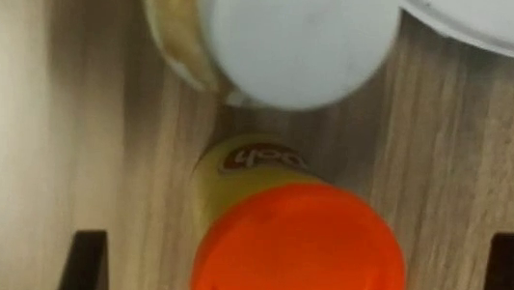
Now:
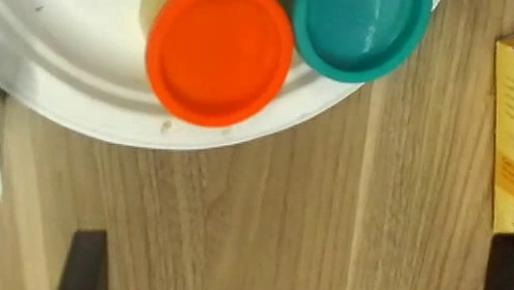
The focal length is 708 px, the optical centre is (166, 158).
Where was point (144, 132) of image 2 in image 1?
[500, 22]
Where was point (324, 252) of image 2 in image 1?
out of view
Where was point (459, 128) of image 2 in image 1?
out of view
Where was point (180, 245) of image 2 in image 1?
[465, 226]
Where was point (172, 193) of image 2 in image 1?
[475, 145]
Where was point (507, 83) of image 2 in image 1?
out of view
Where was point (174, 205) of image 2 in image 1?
[473, 164]
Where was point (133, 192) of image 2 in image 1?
[423, 135]
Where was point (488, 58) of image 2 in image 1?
out of view
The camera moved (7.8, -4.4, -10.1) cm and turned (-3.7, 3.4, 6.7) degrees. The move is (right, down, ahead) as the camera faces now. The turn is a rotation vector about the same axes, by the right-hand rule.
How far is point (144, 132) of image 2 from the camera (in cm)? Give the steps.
Match in image 1: (500, 22)
Lens distortion: small
Corrected for the turn = (500, 22) rotated by (3.7, -3.4, -6.7) degrees = (435, -57)
Parallax in x = 435 - 144 = 291 px
Pixels from centre = 435 - 166 = 269 px
Depth = (focal length * move right - pixels from centre * move ahead) / parallax = (708 * 7.8 - 269 * (-10.1)) / 291 = (5522.4 - (-2716.9)) / 291 = 8239.3 / 291 = 28.3 cm
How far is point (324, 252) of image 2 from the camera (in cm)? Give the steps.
Match in image 1: out of view, so can't triangulate
Depth by eye: about 35.7 cm
